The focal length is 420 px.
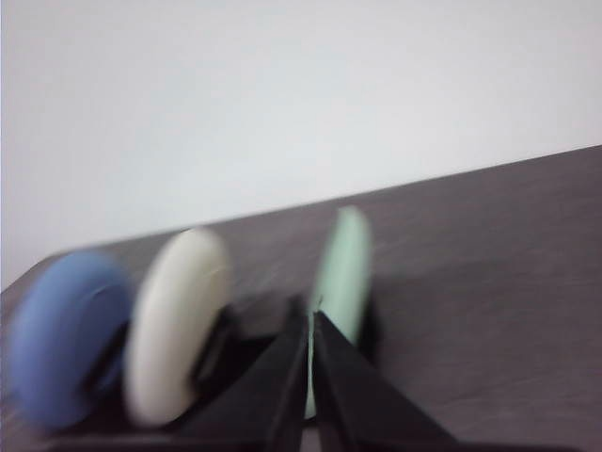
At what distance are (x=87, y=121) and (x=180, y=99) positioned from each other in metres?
0.202

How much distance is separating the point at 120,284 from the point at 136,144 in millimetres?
393

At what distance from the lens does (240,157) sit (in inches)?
31.58

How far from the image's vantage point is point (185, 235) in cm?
42.2

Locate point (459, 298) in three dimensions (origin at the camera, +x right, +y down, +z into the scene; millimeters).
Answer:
(171, 83, 484)

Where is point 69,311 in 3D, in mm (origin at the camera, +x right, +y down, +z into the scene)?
(-242, 87, 431)

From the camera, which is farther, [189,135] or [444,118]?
[189,135]

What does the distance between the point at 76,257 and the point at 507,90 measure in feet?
2.096

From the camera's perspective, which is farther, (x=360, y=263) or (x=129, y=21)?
(x=129, y=21)

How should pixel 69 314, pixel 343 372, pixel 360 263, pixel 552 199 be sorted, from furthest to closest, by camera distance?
pixel 552 199, pixel 69 314, pixel 360 263, pixel 343 372

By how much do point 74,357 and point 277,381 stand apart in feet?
1.456

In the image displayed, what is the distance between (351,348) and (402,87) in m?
0.653

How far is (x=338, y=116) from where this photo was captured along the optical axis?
2.391 feet

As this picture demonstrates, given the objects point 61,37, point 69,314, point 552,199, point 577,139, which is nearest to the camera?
point 69,314

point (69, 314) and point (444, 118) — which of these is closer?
point (69, 314)

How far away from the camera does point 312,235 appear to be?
0.714 m

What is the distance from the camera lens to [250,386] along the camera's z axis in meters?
0.082

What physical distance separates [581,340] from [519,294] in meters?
0.081

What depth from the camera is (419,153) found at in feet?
2.415

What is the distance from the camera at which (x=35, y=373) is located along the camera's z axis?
15.72 inches

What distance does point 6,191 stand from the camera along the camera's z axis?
943 mm

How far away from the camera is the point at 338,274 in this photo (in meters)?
0.314

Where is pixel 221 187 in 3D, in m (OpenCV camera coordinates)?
(-0.174, -0.073, 0.845)
